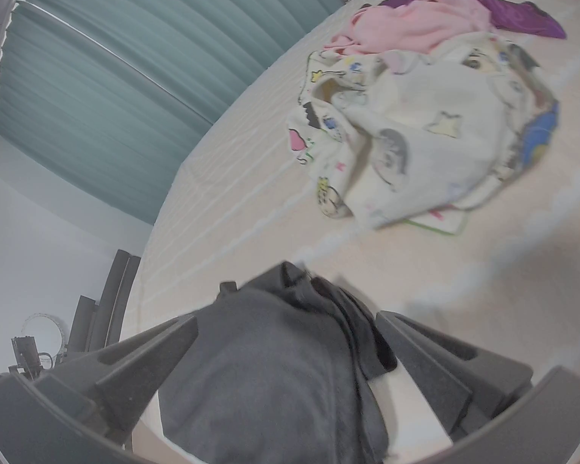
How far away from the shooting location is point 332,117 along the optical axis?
139mm

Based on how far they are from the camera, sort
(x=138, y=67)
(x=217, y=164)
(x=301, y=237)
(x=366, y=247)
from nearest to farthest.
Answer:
(x=366, y=247) < (x=301, y=237) < (x=217, y=164) < (x=138, y=67)

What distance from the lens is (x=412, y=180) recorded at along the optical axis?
0.099 m

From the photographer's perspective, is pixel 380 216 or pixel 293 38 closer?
pixel 380 216

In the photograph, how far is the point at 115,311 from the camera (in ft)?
4.823

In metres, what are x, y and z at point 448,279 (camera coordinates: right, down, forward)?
(0.099, 0.031, 0.103)

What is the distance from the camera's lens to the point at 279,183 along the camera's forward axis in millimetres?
270

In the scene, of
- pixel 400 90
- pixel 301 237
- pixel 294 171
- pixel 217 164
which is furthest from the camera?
pixel 217 164

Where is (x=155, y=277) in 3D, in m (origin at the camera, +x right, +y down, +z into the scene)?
(-0.406, 0.142, 0.518)

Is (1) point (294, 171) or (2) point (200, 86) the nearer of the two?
(1) point (294, 171)

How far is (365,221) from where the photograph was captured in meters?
0.139

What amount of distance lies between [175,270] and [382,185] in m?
0.453

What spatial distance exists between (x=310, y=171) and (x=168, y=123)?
5.589 feet

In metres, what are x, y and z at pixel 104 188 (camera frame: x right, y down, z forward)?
(-2.067, -0.457, 1.618)

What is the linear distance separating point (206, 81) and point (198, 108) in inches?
8.71

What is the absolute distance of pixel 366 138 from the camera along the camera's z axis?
0.137 meters

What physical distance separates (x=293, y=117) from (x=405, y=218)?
0.175m

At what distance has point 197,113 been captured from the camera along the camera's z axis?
1299 mm

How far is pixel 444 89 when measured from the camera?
7.7 centimetres

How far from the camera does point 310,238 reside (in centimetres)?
19.3

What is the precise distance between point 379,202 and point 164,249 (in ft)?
2.085

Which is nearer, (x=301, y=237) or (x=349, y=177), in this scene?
(x=349, y=177)

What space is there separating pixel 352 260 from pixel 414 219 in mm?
56
